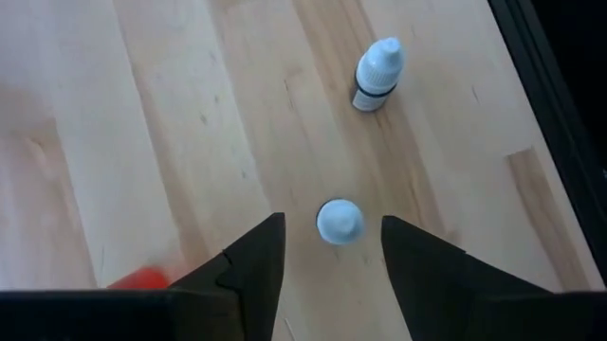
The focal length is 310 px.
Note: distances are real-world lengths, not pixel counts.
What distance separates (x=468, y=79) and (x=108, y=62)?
18.4 cm

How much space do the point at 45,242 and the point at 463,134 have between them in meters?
0.211

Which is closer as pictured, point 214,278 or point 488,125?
point 214,278

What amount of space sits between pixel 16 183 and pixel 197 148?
91mm

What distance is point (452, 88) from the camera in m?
0.154

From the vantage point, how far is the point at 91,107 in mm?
154

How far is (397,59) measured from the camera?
0.365 feet

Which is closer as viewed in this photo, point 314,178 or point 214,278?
point 214,278

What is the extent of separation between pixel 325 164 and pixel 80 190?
0.399ft

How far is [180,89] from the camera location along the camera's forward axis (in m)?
0.155

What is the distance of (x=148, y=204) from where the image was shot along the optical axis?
0.489ft

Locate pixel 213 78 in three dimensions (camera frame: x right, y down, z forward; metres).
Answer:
(-0.047, -0.048, 0.155)

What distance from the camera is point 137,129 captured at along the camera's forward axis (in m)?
0.153

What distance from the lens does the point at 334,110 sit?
0.503 ft

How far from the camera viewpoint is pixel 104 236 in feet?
0.484

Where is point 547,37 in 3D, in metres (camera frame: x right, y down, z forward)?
(0.124, -0.070, 0.156)
